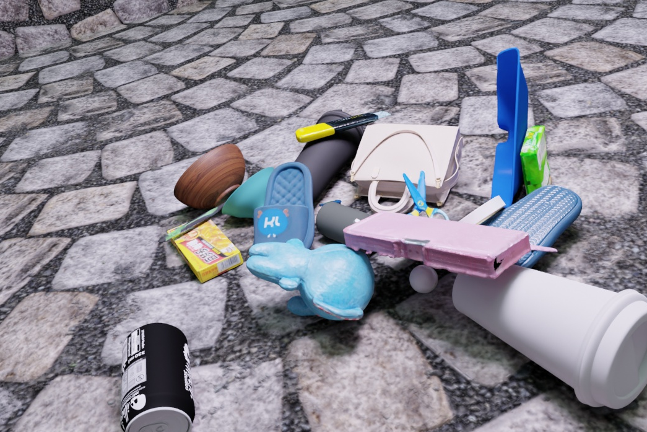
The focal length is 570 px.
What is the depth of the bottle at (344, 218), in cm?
91.5
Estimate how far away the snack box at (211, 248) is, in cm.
95.3
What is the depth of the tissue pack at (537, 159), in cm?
96.5
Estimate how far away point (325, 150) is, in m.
1.028
